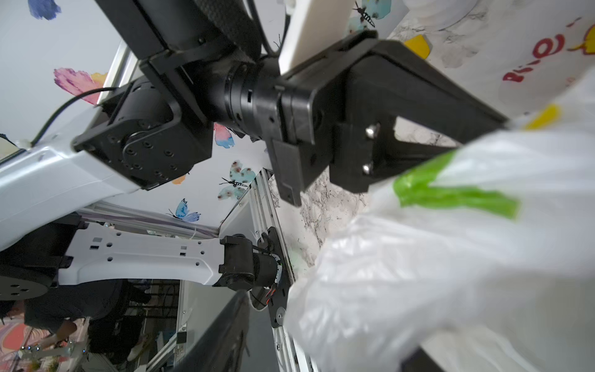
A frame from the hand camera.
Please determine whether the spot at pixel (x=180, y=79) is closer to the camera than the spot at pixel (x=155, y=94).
Yes
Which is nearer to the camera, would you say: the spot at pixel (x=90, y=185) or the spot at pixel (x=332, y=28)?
The spot at pixel (x=332, y=28)
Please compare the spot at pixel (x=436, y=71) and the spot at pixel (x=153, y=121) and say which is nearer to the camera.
The spot at pixel (x=436, y=71)
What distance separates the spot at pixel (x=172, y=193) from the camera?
Roughly 61.6 centimeters
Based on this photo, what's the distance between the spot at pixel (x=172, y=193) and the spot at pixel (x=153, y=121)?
Roughly 56.7 centimeters
